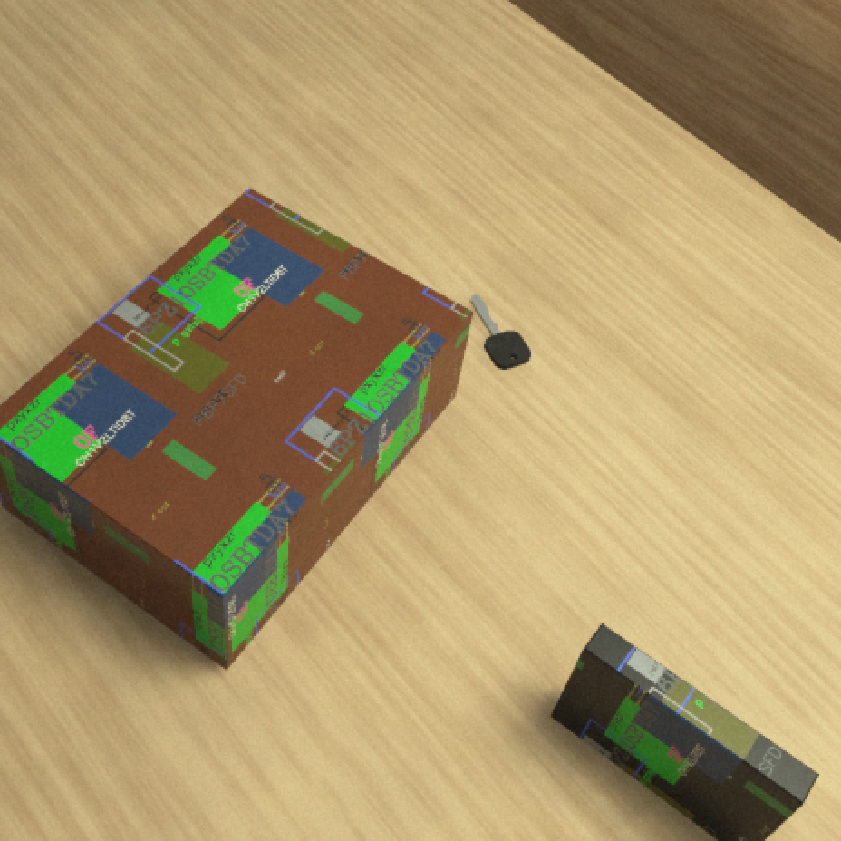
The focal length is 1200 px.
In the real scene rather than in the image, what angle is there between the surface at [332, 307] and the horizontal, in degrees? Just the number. 0
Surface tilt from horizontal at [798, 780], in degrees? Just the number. 0
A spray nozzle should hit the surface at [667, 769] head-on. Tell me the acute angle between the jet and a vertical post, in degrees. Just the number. 90
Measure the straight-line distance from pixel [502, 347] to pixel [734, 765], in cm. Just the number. 27.9
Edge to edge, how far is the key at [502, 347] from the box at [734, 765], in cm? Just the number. 19.3
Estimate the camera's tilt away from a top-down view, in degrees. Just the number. 36
